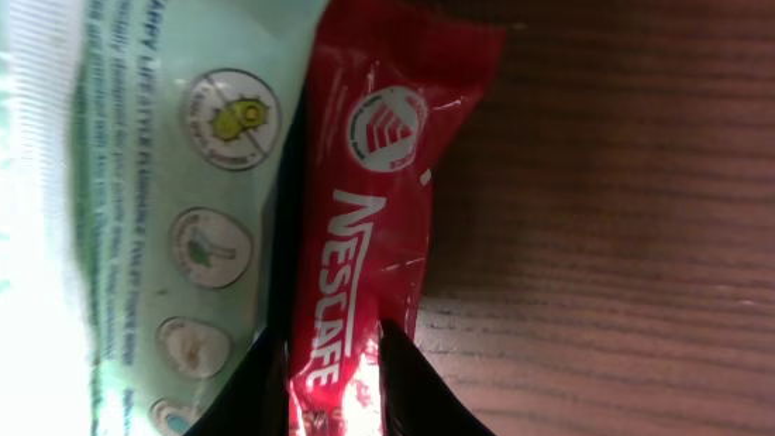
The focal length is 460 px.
Q1. If someone pokes the left side of the red packet near 405,62 from the camera's perspective, does it slide farther or closer with respect to the pale green wipes packet near 205,9?
(a) farther
(b) closer
A1. a

Q2. Which is horizontally closer to the left edge of the image, the pale green wipes packet near 205,9 or the red packet near 405,62?
(a) the pale green wipes packet
(b) the red packet
A2. a

